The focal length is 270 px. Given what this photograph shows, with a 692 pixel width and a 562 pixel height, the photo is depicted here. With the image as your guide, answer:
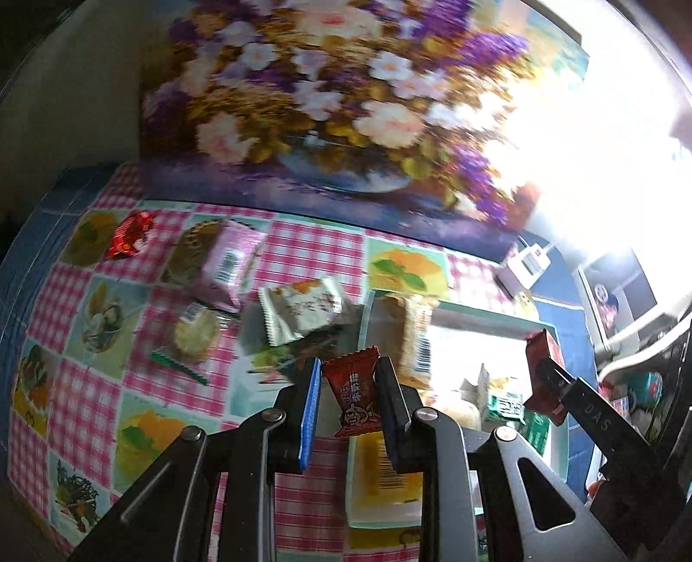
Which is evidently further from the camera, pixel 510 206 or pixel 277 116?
pixel 510 206

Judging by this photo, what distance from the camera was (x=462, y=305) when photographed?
0.928 ft

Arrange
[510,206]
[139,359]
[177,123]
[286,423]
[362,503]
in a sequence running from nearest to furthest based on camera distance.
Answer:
[286,423] < [362,503] < [139,359] < [177,123] < [510,206]

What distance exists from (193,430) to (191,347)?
0.592ft

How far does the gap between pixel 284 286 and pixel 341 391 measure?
0.569ft

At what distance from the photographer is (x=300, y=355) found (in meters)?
0.254

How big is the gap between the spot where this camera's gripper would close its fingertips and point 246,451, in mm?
78

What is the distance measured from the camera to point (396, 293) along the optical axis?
264 mm

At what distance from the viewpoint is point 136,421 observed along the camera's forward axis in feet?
0.593

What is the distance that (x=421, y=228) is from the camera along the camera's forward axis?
13.68 inches

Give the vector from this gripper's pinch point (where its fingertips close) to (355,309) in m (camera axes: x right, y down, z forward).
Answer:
(0.011, -0.022, 0.142)

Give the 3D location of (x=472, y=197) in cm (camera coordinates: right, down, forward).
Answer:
(17.0, -13.2, 30.7)

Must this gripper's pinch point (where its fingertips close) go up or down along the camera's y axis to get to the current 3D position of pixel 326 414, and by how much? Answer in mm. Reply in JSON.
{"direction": "down", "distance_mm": 74}

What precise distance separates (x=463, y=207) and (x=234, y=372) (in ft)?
1.117

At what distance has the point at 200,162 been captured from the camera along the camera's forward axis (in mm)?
283

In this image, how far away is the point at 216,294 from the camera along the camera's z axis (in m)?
0.242

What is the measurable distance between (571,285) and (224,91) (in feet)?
2.246

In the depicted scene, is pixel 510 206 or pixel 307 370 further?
pixel 510 206

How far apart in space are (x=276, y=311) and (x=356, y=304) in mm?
87

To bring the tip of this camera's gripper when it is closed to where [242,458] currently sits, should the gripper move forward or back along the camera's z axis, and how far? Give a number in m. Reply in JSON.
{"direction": "back", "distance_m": 0.075}

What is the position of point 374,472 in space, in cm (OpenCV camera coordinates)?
(2.3, 14.1, 17.9)

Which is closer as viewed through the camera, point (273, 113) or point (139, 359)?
point (139, 359)

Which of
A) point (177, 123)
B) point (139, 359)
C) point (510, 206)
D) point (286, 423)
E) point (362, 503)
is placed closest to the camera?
point (286, 423)

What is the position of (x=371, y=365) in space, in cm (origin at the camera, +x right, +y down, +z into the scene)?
(1.2, 3.1, 11.8)

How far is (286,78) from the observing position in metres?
0.214

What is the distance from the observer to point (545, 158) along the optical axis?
246 mm

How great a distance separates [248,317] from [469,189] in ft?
1.019
